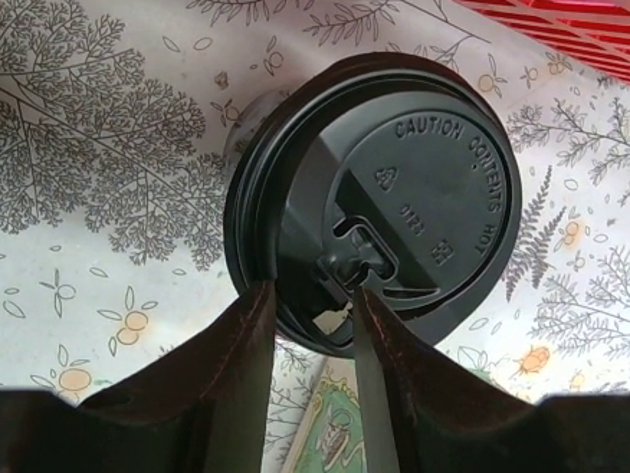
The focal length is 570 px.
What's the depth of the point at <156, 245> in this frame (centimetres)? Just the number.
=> 23.9
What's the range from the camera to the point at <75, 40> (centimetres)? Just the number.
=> 20.4
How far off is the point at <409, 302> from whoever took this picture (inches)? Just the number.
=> 6.7
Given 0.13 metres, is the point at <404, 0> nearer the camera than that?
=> no
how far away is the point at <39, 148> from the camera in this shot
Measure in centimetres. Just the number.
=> 21.2
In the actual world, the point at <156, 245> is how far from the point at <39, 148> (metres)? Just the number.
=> 0.059
